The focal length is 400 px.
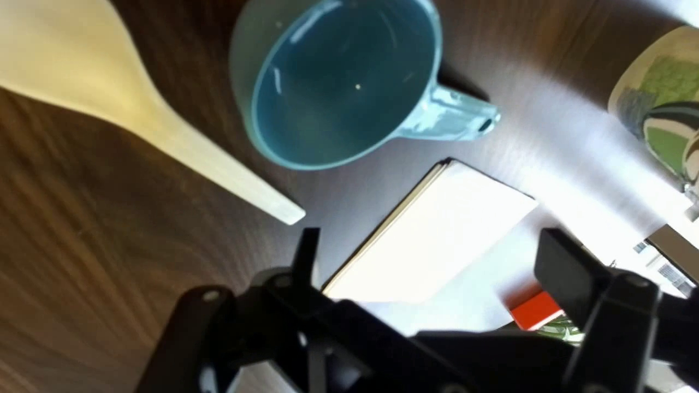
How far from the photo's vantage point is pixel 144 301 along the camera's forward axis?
0.195 metres

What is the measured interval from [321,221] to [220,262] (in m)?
0.054

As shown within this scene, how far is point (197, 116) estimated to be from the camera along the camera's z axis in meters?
0.136

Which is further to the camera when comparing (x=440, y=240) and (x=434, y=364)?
(x=440, y=240)

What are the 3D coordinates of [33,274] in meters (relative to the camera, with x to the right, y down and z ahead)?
(-0.124, 0.029, 0.155)

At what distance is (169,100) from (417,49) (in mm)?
80

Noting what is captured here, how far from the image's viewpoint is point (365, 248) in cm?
24.5

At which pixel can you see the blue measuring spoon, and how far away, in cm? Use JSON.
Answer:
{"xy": [349, 88], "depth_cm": 13.2}

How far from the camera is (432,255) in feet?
0.958

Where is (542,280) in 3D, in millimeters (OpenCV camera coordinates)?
(74, 32, 155)

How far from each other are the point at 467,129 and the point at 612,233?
0.369m

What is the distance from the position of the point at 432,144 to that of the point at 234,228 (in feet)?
0.342

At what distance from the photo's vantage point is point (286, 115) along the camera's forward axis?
0.408 feet

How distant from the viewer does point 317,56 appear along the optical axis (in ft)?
0.401

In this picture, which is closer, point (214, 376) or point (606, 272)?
point (214, 376)

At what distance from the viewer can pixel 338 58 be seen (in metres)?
0.125

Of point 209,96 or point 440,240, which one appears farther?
point 440,240

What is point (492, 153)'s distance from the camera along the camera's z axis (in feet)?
0.755
